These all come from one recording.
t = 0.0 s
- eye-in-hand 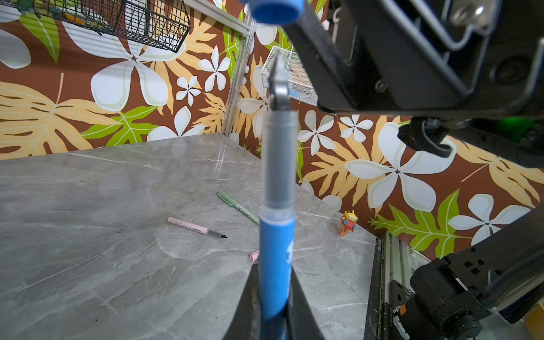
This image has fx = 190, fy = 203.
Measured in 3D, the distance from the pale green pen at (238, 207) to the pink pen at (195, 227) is 0.117m.
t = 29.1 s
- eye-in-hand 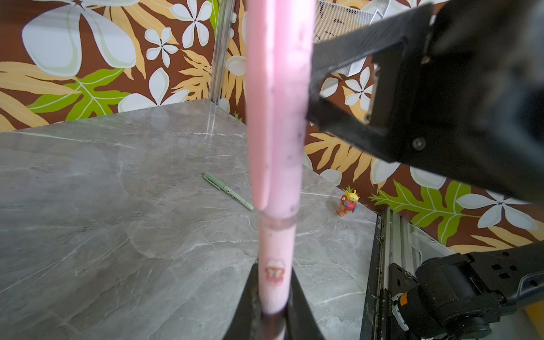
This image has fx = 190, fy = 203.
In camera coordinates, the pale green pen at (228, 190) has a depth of 0.425m.
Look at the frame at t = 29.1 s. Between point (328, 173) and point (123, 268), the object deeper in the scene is point (328, 173).
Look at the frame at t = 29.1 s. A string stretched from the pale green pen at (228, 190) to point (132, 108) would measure 0.382m.
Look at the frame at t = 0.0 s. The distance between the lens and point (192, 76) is 0.629m.
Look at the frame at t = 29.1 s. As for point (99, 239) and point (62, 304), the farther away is point (99, 239).
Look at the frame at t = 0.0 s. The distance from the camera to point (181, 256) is 0.339m.
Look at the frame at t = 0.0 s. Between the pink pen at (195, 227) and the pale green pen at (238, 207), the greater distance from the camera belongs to the pale green pen.
